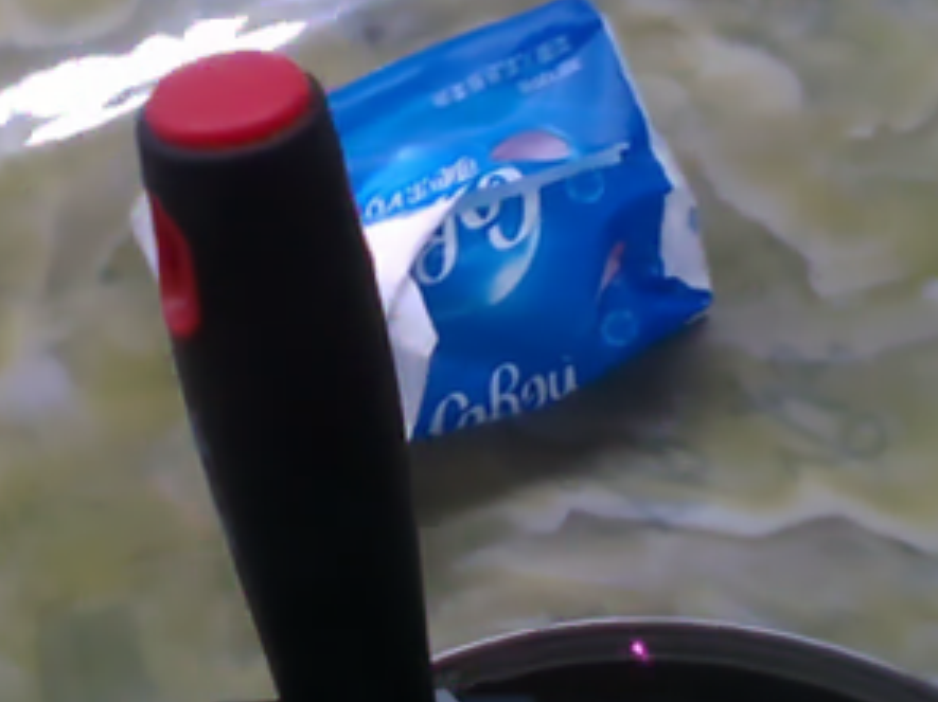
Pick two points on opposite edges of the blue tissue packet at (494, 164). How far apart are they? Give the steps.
Actual size ≈ 10.4 cm
Endpoints: (449, 43), (577, 385)
Apparent size = √((577 − 449)² + (385 − 43)²) = 365 px
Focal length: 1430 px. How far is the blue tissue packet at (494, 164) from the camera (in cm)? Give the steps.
Distance from the camera = focal length × actual size ÷ apparent size = 1430 × 10.4 ÷ 365 = 40.7 cm
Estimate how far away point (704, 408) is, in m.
0.419
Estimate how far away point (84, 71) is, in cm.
45.6
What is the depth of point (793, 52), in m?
0.439
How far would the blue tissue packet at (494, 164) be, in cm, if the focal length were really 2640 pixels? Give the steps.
Distance from the camera = focal length × actual size ÷ apparent size = 2640 × 10.4 ÷ 365 = 75.2 cm
